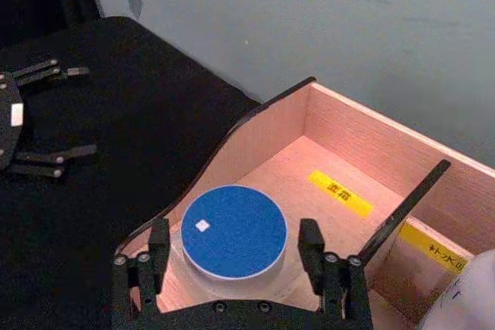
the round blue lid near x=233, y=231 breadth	4.6 cm.
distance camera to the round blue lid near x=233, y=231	14.9 cm.
